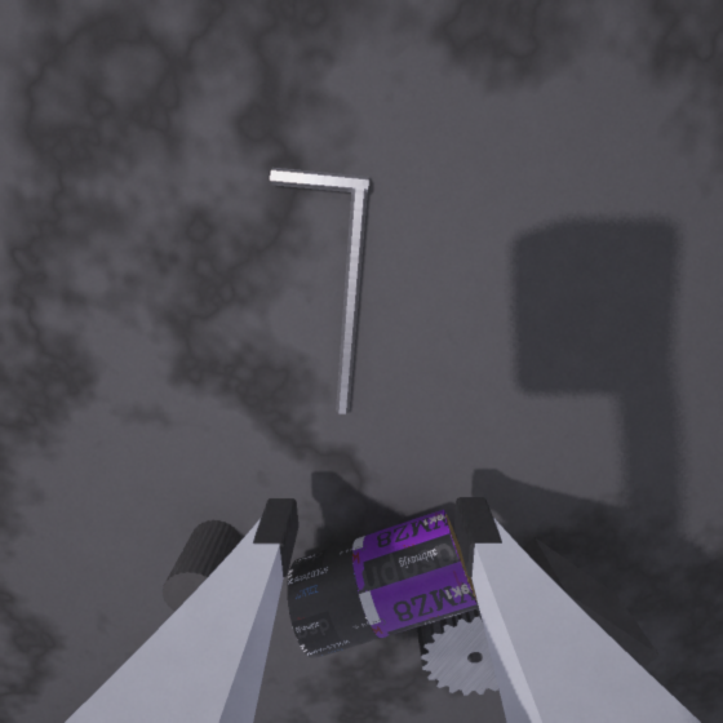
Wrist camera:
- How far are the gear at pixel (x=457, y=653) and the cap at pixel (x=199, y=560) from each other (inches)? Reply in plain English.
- ~4.4 inches
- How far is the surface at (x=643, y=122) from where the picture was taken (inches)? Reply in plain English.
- It's 4.6 inches away.
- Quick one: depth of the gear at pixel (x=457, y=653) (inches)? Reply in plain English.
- It's 6.5 inches away.
